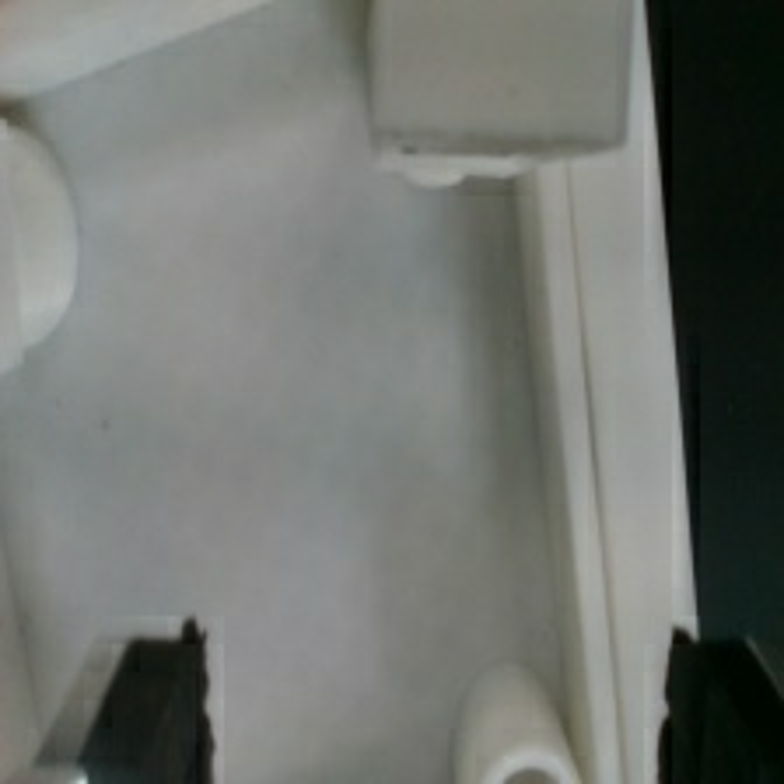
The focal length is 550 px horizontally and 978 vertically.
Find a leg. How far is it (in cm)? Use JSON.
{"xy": [509, 89], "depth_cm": 6.1}
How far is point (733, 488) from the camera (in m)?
0.165
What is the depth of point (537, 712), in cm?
15.1
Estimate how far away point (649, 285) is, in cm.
12.9
